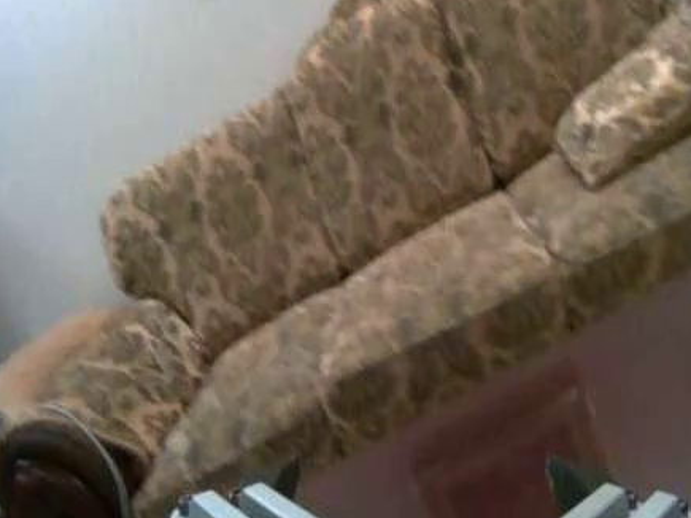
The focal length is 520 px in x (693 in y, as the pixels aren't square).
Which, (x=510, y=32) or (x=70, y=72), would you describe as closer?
(x=510, y=32)

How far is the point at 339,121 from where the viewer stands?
1684mm

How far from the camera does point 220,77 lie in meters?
2.013

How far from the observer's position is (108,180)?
83.56 inches

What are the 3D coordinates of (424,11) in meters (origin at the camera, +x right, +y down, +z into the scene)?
(0.250, -0.576, 1.627)

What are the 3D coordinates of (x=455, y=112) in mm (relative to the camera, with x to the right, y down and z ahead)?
(344, -343, 1608)

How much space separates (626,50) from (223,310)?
55.12 inches

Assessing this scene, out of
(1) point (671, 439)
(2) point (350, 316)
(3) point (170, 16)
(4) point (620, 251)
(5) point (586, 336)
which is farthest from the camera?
(3) point (170, 16)

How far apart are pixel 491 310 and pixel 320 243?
75.4cm

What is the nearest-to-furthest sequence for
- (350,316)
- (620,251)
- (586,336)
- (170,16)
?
1. (586,336)
2. (620,251)
3. (350,316)
4. (170,16)

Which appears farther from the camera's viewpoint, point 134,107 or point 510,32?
point 134,107

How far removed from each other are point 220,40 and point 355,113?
2.080 ft

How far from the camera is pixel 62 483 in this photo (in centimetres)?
133.4

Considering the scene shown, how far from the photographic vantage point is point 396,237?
1642 millimetres

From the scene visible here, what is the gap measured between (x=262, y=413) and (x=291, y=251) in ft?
1.849

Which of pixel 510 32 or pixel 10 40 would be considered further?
pixel 10 40

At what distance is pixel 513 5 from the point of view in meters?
1.536

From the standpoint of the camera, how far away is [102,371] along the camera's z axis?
1.508m

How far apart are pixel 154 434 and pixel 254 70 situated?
1.062m

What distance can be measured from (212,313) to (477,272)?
38.59 inches

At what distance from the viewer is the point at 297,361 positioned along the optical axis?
1326 millimetres

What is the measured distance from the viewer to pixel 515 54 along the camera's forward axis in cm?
154.0

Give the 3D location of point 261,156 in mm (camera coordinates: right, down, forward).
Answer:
(-271, -249, 1744)
